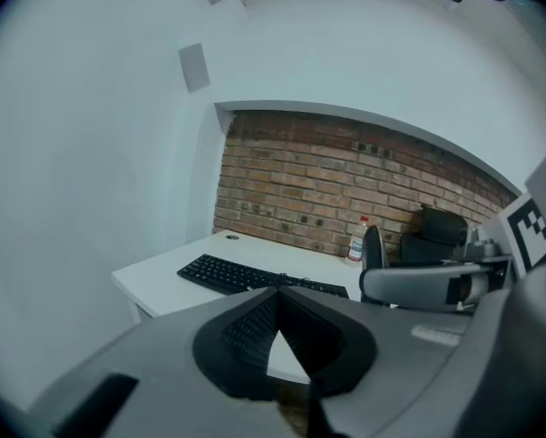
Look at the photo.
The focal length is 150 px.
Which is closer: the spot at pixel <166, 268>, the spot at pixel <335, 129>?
the spot at pixel <166, 268>
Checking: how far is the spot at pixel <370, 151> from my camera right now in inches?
about 25 inches
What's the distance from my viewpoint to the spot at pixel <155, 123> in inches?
about 19 inches
